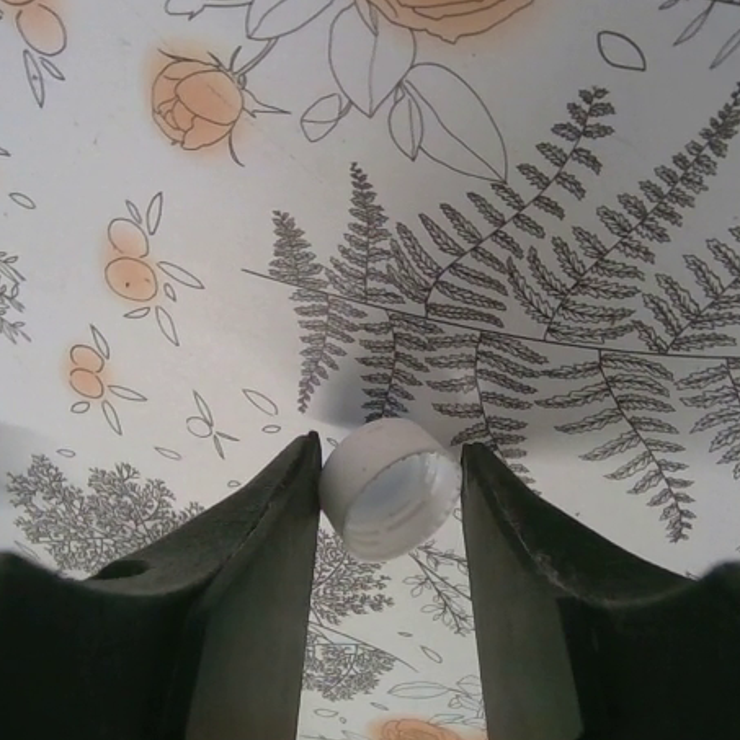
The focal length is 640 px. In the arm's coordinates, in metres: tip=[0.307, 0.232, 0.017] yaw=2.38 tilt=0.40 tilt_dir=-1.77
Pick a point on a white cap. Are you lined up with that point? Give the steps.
White cap: pixel (389, 494)
Spot straight below the gripper: (391, 452)
Error right in the image ≈ 0.004 m
Error up in the image ≈ 0.002 m
Image right, in the arm's axes = (cos(yaw), sin(yaw)) = (cos(2.38), sin(2.38)) = (-0.724, 0.690)
Image up, in the arm's axes = (-sin(yaw), cos(yaw)) = (-0.690, -0.724)
Move = error right × image right + error up × image up = 0.004 × (-0.724, 0.690) + 0.002 × (-0.690, -0.724) = (-0.004, 0.001) m
New position = tip + move = (0.307, 0.232) + (-0.004, 0.001) = (0.303, 0.233) m
Distance to move = √((-0.004)² + 0.001²) = 0.004 m
Lined up (within 0.02 m)? 0.004 < 0.02, so yes
